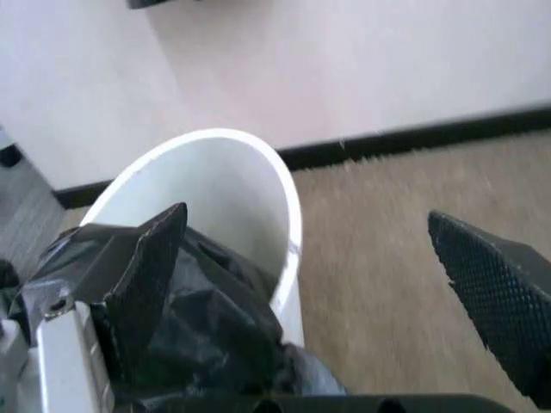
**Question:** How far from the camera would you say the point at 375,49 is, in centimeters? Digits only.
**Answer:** 51

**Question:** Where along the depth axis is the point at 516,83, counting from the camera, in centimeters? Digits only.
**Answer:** 54

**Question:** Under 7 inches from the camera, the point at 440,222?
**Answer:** Yes

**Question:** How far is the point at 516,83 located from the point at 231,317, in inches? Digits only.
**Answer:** 26

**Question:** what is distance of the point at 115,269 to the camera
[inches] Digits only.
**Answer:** 3

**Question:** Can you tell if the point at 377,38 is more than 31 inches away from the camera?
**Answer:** No

